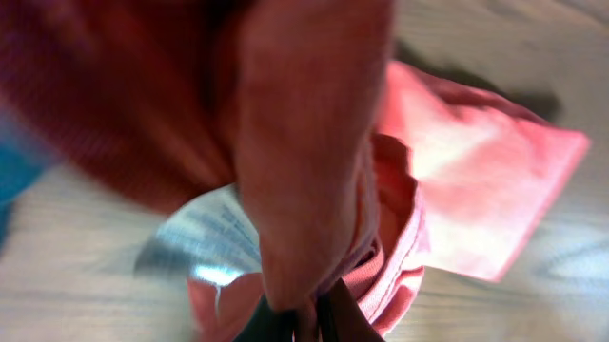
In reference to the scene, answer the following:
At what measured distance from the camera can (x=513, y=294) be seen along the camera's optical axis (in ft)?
1.057

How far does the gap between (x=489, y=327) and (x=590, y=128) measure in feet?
0.737

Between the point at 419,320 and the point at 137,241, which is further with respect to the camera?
the point at 419,320

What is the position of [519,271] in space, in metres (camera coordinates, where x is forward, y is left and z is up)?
(0.312, -0.216, -0.102)

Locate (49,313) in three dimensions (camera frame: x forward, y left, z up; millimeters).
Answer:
(265, 223, -124)

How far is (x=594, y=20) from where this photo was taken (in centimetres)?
22.9

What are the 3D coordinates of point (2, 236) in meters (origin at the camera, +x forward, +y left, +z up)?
(0.236, 0.234, -0.050)

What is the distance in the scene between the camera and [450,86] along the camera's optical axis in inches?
9.01

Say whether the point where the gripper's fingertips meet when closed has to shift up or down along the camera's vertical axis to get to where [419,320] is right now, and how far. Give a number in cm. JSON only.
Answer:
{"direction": "down", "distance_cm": 12.2}

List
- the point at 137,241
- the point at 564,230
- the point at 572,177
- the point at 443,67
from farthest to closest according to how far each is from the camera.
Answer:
the point at 564,230 → the point at 572,177 → the point at 137,241 → the point at 443,67

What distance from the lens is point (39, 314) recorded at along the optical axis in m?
0.264

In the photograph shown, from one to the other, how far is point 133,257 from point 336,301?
24.5 centimetres

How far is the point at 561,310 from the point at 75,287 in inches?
19.25

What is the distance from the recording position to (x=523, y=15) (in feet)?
0.728

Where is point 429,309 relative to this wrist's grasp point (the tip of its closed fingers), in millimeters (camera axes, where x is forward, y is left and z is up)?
(220, -127, -108)

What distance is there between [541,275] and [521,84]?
207 millimetres

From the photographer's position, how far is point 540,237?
0.981 ft

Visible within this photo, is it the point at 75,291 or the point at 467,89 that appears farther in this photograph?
the point at 75,291

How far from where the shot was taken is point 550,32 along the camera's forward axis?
9.00 inches

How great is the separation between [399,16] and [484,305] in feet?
0.981

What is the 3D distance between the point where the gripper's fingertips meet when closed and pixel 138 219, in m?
0.200

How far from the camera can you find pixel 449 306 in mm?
318

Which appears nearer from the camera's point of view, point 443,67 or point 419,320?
point 443,67

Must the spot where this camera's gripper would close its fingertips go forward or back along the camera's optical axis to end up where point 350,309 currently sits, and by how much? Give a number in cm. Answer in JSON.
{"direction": "back", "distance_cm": 3.0}

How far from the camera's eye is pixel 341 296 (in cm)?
7.0

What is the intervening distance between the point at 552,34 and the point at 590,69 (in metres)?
0.048

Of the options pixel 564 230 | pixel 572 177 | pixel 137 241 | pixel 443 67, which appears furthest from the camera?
pixel 564 230
